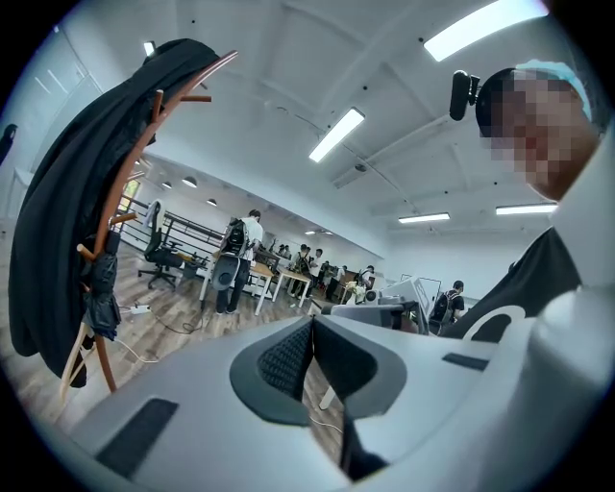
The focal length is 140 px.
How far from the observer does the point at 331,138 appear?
177.7 cm

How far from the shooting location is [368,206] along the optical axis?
13.966ft

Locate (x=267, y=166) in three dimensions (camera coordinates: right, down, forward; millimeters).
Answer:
(-1007, -1881, 3167)

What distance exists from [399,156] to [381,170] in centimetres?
53.7

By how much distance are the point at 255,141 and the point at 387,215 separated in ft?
13.590

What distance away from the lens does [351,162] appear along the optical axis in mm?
2903

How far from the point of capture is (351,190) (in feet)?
12.690

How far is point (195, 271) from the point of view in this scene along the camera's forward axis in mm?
2451

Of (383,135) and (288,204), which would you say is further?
(288,204)

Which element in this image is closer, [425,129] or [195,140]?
[425,129]

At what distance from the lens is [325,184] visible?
3.756m

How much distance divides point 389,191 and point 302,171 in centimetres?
227.3

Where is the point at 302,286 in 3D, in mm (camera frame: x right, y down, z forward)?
(-216, 1242, 4169)

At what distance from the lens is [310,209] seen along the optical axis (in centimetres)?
370.7

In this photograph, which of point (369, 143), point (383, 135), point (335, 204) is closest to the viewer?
point (383, 135)

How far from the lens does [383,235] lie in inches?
186.22

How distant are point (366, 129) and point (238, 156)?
2.774m

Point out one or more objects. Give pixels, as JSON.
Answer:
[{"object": "rack", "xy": [116, 196]}]
